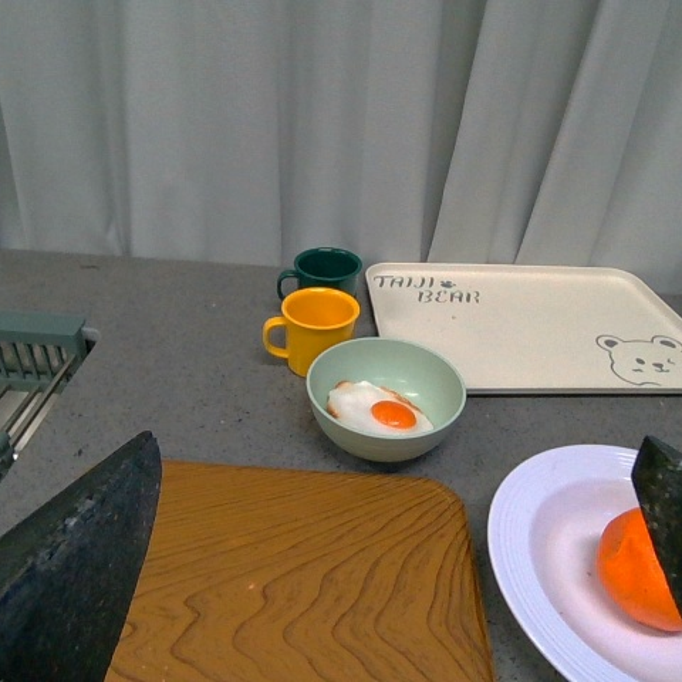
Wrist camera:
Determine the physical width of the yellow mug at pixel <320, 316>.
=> roughly 9.0 cm
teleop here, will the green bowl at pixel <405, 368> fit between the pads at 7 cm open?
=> nope
